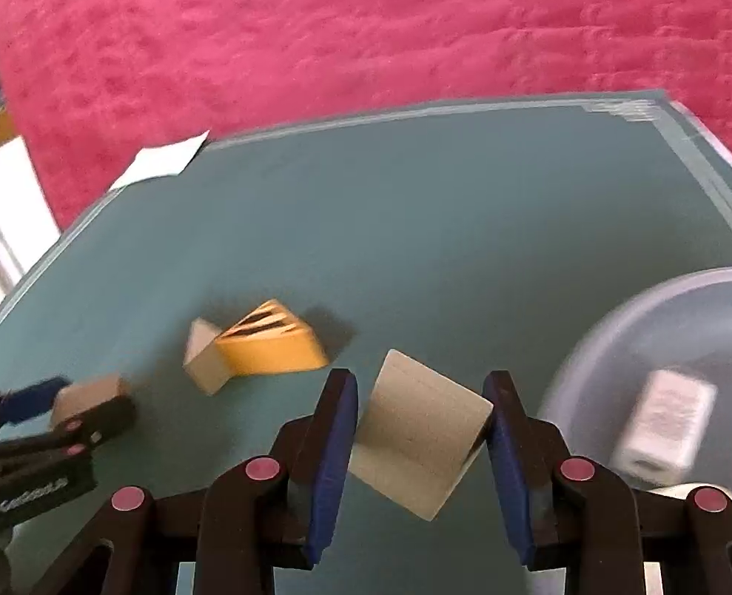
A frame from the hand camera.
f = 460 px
How far away does the pale block at (423, 428) sit from the point where this was shot, in centimetres? Roughly is fine. Write null for anything that's not in the picture. Answer: 11 centimeters
